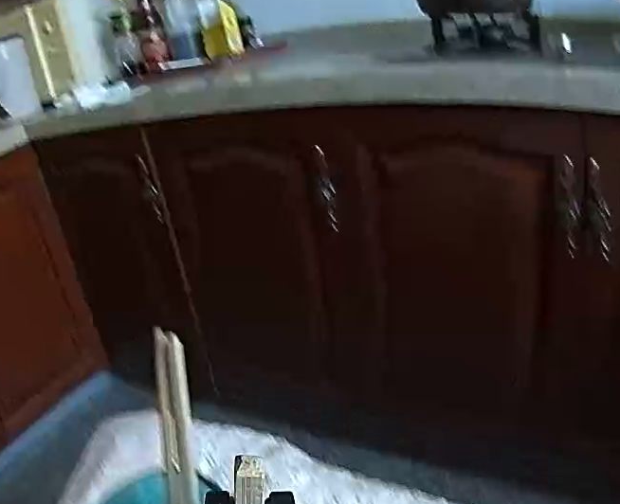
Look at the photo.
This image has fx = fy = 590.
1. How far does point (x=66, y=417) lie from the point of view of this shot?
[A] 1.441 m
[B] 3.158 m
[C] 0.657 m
[A]
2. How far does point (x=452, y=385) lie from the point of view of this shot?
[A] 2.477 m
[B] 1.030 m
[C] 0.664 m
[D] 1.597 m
[B]
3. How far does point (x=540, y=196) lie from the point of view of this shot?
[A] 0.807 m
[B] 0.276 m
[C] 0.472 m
[A]
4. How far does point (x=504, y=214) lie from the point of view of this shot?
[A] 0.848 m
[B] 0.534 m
[A]
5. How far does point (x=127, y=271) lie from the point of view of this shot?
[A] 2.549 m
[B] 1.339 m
[B]
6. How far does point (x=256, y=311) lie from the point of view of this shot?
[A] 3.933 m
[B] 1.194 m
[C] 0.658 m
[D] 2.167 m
[B]
